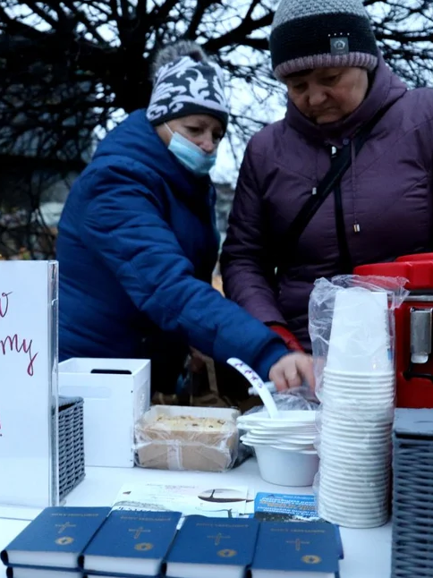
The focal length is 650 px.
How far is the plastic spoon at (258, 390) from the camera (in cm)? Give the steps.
Edge pixels: (231, 357), (277, 415)
True span across the view ≈ 13.6 cm
Span in the image = √((277 - 231)² + (415 - 357)²) = 74 px
Distance from the camera = focal length · true span / span in the image = 650 · 13.6 / 74 = 119.5 cm
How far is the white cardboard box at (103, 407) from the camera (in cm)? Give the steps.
Edge pixels: (103, 358), (103, 466)
True span across the view ≈ 20.8 cm
Span in the image = 466 - 358 = 108 px
Distance from the camera = focal length · true span / span in the image = 650 · 20.8 / 108 = 125.2 cm
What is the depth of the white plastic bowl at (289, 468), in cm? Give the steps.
Edge pixels: (257, 463), (317, 470)
True span across the view ≈ 10.5 cm
Span in the image = √((317 - 257)² + (470 - 463)²) = 60 px
Distance from the camera = focal length · true span / span in the image = 650 · 10.5 / 60 = 113.8 cm
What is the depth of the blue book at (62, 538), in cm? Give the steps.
Edge pixels: (1, 558), (110, 509)
True span across the view ≈ 14.1 cm
Span in the image = √((110 - 1)² + (558 - 509)²) = 120 px
Distance from the camera = focal length · true span / span in the image = 650 · 14.1 / 120 = 76.4 cm
